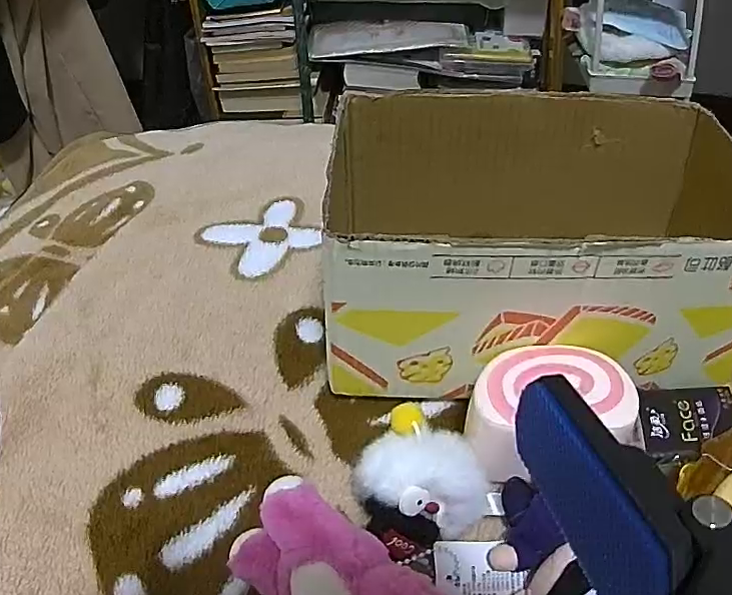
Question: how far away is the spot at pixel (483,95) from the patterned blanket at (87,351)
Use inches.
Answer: My estimate is 11.4 inches.

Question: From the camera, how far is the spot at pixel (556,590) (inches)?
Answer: About 9.0 inches.

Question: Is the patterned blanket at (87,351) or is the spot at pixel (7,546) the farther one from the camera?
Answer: The more distant is the patterned blanket at (87,351).

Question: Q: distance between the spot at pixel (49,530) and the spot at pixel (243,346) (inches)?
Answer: Straight line: 6.1 inches.

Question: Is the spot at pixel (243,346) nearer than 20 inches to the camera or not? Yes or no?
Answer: Yes

